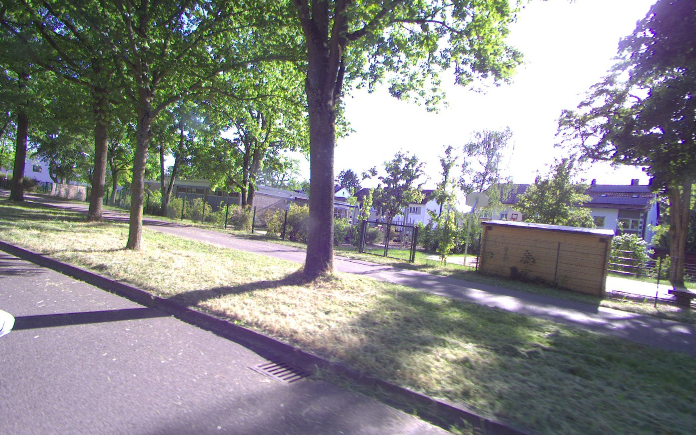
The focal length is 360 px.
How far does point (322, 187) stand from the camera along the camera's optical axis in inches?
285

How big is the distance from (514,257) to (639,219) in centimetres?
3598

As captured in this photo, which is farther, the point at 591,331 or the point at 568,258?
the point at 568,258

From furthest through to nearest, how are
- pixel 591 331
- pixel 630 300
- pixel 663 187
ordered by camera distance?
pixel 630 300 → pixel 663 187 → pixel 591 331

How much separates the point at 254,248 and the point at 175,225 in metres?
9.18

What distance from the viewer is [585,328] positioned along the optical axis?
6628mm

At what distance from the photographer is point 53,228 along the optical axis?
11506 millimetres

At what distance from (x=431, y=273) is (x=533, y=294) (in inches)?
125

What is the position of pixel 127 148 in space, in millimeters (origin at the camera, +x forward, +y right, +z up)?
(35746, -22171, 7605)

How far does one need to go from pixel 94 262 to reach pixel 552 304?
406 inches

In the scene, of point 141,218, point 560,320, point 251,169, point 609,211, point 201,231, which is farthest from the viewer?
point 609,211

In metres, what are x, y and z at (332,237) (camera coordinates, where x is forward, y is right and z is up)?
(7.37, -0.35, -0.20)

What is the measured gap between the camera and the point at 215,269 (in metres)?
7.72

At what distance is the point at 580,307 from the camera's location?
8.77 m

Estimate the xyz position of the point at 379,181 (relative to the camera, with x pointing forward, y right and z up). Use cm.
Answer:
(4197, 354, 516)

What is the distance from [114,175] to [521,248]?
110 ft

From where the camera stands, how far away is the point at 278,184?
68.4 m

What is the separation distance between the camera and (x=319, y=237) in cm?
725

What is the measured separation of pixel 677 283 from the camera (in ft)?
74.9

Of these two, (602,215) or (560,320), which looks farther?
(602,215)

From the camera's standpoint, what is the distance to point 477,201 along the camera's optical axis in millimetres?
17930

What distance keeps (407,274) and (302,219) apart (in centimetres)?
920

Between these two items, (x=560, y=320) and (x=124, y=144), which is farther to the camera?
(x=124, y=144)
